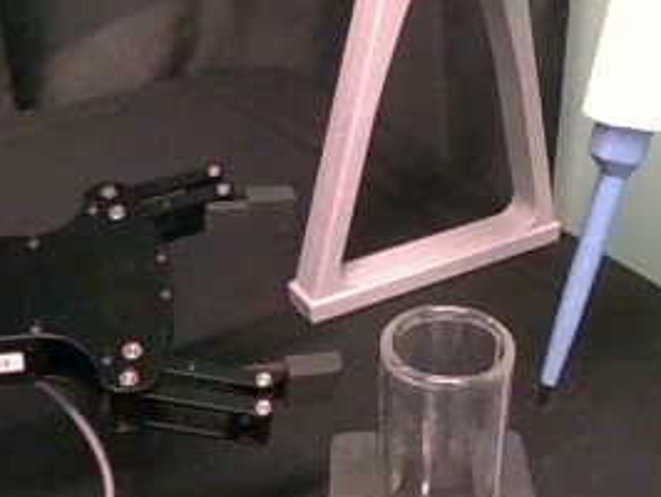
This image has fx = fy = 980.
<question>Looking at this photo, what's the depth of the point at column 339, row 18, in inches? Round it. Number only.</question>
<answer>31</answer>
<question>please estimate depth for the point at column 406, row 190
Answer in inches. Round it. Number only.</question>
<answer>25</answer>
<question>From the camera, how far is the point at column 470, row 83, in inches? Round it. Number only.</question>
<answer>35</answer>
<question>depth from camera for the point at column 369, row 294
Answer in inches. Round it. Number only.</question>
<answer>20</answer>
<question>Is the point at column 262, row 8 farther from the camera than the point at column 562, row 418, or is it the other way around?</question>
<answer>point at column 262, row 8</answer>
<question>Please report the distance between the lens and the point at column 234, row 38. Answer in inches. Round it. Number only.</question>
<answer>31</answer>
